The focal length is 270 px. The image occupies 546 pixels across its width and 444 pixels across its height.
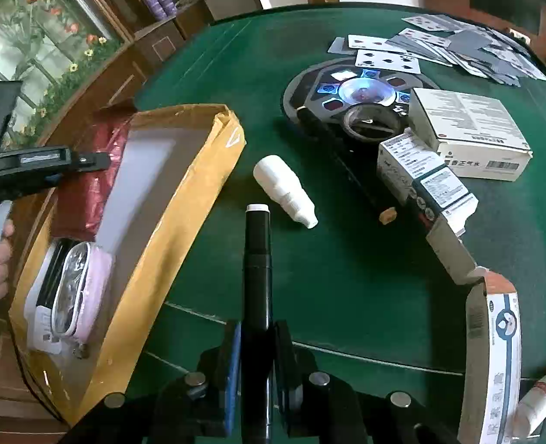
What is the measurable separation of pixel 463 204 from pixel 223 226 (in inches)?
7.23

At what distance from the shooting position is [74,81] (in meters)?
0.803

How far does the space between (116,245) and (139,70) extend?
4.211 ft

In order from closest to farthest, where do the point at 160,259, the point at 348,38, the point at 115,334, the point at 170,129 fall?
the point at 115,334, the point at 160,259, the point at 170,129, the point at 348,38

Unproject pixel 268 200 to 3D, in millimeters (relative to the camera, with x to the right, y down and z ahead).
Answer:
(-4, -17, 222)

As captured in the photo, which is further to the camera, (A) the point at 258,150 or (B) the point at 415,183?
(A) the point at 258,150

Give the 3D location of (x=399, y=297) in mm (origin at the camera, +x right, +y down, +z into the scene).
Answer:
(85, 47, 158)

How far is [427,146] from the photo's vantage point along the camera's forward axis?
0.169m

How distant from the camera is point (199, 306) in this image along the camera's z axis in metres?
0.191

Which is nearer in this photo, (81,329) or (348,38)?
(81,329)

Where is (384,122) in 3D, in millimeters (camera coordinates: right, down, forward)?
(108, -99, 231)

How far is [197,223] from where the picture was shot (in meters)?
0.218

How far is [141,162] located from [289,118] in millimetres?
185

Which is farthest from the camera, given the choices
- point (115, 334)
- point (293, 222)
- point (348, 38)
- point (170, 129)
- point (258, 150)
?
point (348, 38)

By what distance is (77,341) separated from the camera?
0.168 meters

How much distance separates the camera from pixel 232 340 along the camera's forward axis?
9.3 centimetres

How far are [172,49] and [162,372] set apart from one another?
154.4 centimetres

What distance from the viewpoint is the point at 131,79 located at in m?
1.059

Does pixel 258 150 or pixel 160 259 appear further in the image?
pixel 258 150

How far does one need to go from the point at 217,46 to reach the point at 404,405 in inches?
23.34

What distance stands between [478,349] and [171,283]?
0.761ft

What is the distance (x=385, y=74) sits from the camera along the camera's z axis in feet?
0.901

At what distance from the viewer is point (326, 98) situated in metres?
0.272
